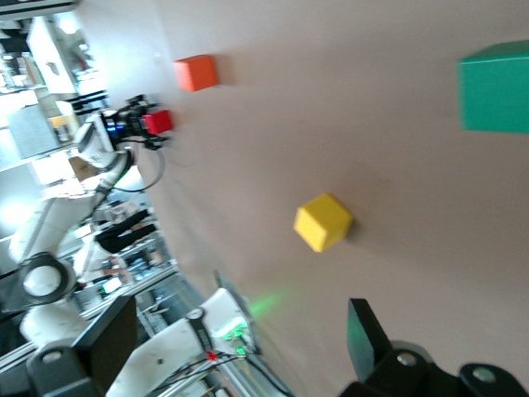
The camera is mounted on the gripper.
For a two-finger grasp, how wide is the red block @ 196,71?
A: 6.6 centimetres
B: 4.2 centimetres
C: 2.7 centimetres
D: 1.7 centimetres
=> A
From the camera, how far is the red block @ 196,71?
A: 59.0 centimetres
B: 123.0 centimetres
=> A
